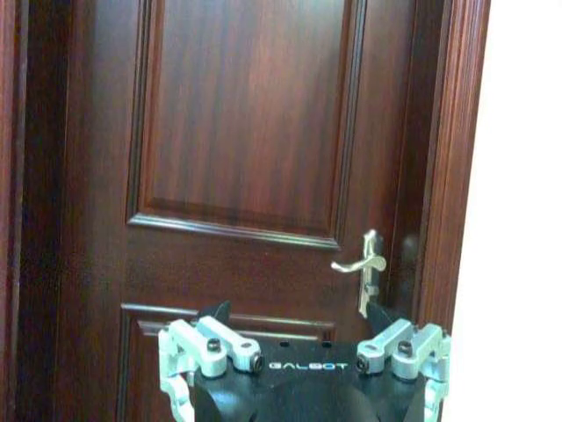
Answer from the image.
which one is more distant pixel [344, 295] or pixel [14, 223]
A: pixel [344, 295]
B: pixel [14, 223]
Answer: A
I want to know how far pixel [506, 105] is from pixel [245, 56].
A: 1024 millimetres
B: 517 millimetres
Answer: B
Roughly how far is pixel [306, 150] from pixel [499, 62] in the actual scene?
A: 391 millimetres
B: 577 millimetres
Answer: A
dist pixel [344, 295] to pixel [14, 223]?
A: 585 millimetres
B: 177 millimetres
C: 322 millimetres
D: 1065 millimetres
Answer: A
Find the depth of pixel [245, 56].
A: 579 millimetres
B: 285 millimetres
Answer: A
